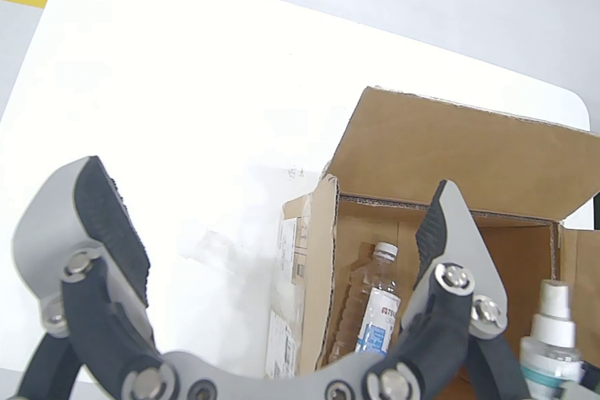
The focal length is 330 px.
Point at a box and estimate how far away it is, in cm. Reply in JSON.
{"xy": [522, 175], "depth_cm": 30.8}
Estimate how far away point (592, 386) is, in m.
0.248
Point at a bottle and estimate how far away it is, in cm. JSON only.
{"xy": [371, 305], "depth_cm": 40.7}
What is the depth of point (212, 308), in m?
0.429
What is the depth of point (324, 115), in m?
0.512
